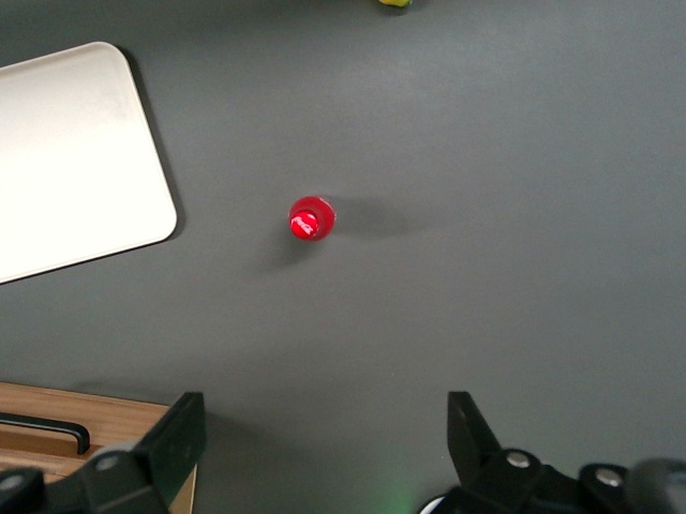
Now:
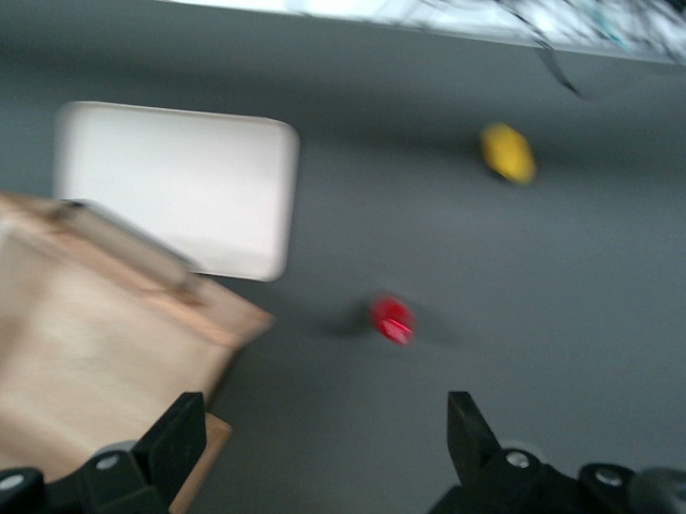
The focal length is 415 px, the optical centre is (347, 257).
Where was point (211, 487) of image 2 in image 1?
[211, 480]
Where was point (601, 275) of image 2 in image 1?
[553, 82]
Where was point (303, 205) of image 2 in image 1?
[175, 132]
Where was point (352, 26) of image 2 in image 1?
out of view
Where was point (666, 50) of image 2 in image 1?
out of view
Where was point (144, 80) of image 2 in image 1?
out of view
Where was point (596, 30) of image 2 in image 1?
out of view
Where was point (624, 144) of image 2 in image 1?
out of view
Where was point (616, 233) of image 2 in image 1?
[554, 24]
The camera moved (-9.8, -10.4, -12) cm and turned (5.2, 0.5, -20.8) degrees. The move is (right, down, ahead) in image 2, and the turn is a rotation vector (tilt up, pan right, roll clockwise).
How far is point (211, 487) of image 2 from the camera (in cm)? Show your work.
Same point in image 1: (211, 480)
Lens distortion: small
With the camera's turn undone = (211, 480) rotated by (-5.2, -0.5, 20.8) degrees = (119, 463)
Shift in x = 119 - 211 = -92 px
Pixels from centre = 119 - 347 = -228 px
Depth = (focal length * move right - pixels from centre * move ahead) / shift = (415 * (-9.8) - (-228) * (-12)) / (-92) = (-4067 - 2736) / (-92) = -6803 / (-92) = 73.9 cm
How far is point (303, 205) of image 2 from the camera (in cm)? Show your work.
Same point in image 1: (175, 132)
Lens distortion: small
With the camera's turn undone = (175, 132) rotated by (-5.2, -0.5, 20.8) degrees = (223, 119)
Shift in y = 119 - 205 = -86 px
Pixels from centre = 119 - 257 = -138 px
Depth = (focal length * move down - pixels from centre * move ahead) / shift = (415 * (-10.4) - (-138) * (-12)) / (-86) = (-4316 - 1656) / (-86) = -5972 / (-86) = 69.4 cm
